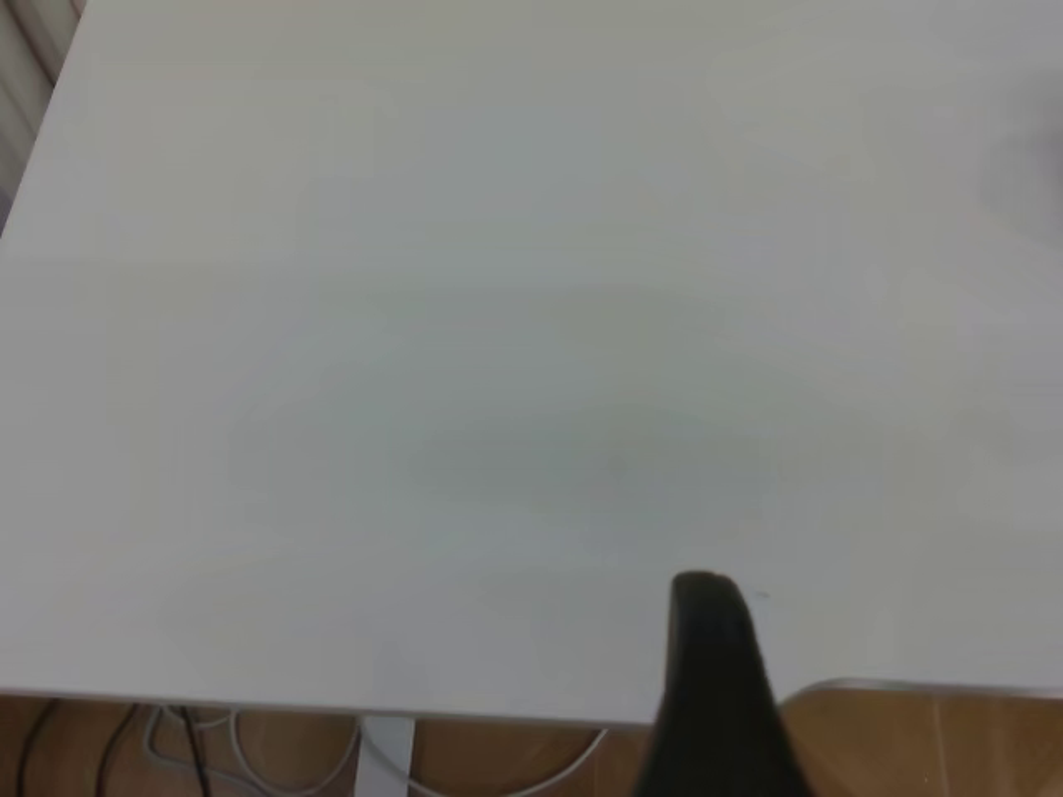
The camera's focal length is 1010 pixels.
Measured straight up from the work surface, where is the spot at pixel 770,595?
0 inches

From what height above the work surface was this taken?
18 inches

